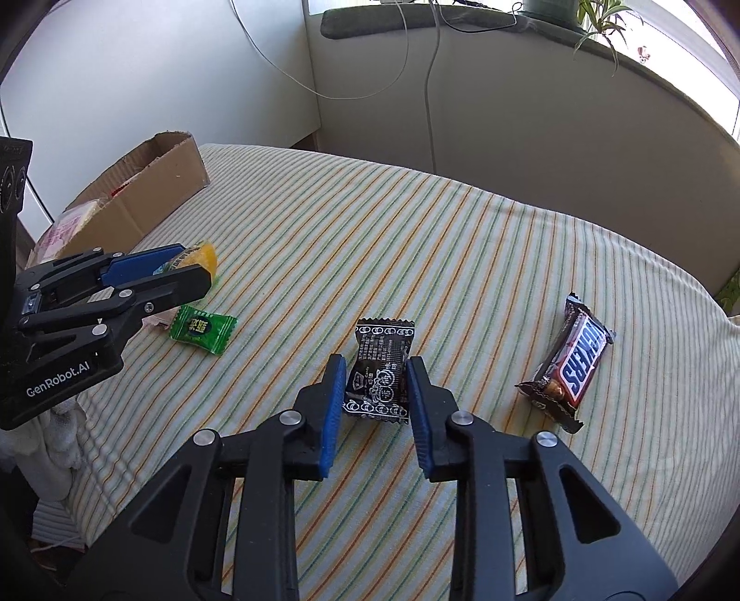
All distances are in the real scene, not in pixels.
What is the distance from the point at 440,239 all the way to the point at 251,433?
0.519 ft

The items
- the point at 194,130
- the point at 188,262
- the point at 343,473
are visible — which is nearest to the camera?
the point at 343,473

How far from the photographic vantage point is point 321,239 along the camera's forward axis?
191mm

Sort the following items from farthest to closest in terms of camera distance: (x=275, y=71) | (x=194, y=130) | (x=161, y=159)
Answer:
(x=275, y=71) → (x=194, y=130) → (x=161, y=159)

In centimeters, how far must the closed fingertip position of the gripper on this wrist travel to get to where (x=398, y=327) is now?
2.3

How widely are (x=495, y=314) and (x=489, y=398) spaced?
0.158ft

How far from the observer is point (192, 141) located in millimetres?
219

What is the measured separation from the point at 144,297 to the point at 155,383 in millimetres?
69

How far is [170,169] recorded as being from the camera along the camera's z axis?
8.30 inches

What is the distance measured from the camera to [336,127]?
0.608m

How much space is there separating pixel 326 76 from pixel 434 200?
0.535 m

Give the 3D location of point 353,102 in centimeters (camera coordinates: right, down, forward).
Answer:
(-4.0, -42.2, 53.4)

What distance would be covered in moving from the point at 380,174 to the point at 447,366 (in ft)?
0.570

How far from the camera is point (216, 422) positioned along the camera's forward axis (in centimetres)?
11.9

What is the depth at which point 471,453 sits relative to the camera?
6.1 cm

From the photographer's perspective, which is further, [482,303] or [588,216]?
[588,216]

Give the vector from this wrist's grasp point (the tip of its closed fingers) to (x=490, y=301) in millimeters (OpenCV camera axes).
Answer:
(67, -31, 23)

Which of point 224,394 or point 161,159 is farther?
point 161,159

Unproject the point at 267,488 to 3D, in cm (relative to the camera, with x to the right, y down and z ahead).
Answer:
(-2.3, 4.4, 4.9)

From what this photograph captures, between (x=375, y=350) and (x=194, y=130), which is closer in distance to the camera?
(x=375, y=350)

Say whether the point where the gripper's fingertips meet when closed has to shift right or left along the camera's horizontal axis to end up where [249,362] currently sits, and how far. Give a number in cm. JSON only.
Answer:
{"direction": "left", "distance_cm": 6.7}

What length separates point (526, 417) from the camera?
11.1 cm

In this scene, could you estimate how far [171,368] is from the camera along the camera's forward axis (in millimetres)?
137

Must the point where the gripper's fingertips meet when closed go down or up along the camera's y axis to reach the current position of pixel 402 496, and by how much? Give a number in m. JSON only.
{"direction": "down", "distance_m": 0.050}

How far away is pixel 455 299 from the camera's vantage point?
0.155 m

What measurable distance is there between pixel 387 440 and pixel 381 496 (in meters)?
0.027

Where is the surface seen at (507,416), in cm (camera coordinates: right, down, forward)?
(6.4, 5.8, 11.4)
